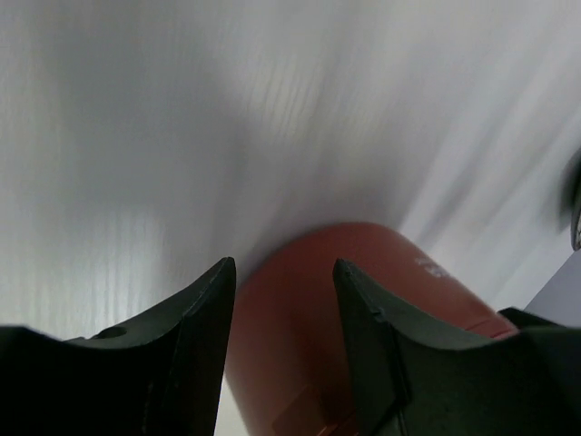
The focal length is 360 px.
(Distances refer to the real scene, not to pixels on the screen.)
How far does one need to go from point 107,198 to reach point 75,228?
0.055 feet

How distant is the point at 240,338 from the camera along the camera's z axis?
0.18m

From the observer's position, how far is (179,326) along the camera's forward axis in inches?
3.07

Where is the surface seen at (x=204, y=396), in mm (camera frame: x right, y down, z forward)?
(-24, 48, 97)

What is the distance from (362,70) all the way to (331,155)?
1.63 inches

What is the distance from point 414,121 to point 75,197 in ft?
0.54

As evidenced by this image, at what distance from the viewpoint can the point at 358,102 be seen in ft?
0.54

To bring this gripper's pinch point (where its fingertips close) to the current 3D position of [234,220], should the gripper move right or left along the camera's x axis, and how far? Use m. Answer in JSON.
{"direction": "left", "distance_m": 0.025}

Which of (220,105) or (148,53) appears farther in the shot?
(220,105)

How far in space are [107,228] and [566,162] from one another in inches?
15.61

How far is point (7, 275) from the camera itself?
0.13 metres

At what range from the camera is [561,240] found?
49.6 centimetres

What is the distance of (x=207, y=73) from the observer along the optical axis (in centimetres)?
12.3

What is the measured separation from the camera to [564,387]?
3.2 cm

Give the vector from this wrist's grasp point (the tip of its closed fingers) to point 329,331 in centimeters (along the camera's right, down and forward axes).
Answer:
(1.9, 3.0, 1.0)

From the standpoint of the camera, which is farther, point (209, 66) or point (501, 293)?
point (501, 293)

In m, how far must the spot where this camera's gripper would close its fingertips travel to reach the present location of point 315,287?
0.03

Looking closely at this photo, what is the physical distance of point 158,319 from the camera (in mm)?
83

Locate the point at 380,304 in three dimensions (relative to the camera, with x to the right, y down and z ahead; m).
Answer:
(0.024, 0.022, 0.094)

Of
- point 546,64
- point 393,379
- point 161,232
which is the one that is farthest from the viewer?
point 546,64

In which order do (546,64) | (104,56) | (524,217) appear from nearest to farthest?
1. (104,56)
2. (546,64)
3. (524,217)

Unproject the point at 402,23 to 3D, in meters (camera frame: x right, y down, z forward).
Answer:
(0.048, -0.086, 0.152)

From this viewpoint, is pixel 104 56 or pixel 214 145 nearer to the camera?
pixel 104 56

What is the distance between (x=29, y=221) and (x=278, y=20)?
0.367 feet

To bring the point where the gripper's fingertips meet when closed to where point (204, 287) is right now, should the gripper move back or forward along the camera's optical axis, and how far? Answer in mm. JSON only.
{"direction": "back", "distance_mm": 42}

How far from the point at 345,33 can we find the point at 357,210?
0.331 ft

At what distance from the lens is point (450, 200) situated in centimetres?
26.4
